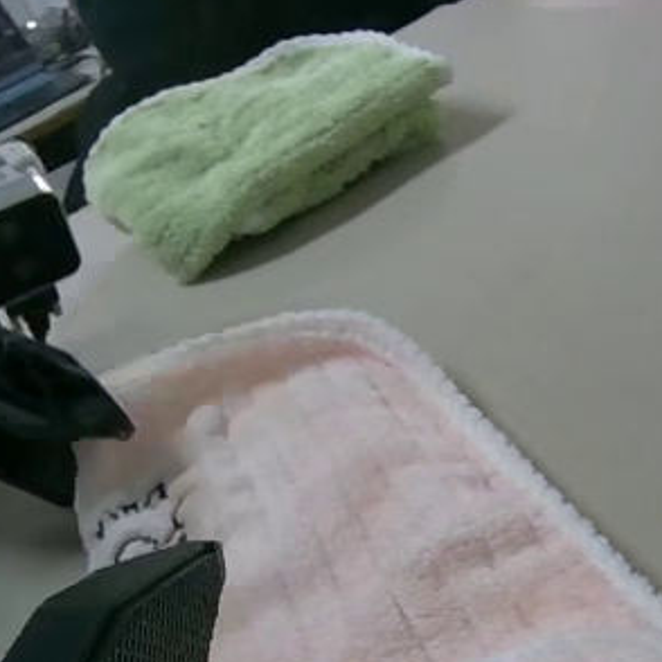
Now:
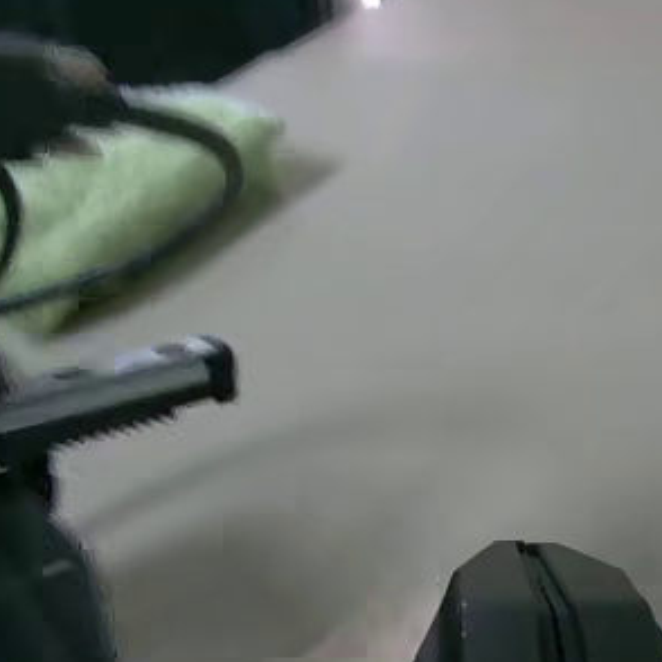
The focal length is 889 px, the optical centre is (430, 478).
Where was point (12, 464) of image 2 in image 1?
moved
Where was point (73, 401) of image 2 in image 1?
moved
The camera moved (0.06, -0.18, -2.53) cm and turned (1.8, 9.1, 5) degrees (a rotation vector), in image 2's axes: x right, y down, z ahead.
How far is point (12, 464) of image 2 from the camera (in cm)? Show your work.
In image 1: it moved, so can't triangulate
Depth by eye ≈ 16.1 cm
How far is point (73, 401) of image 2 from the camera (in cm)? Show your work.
In image 1: it moved, so can't triangulate
Depth by eye ≈ 17.3 cm
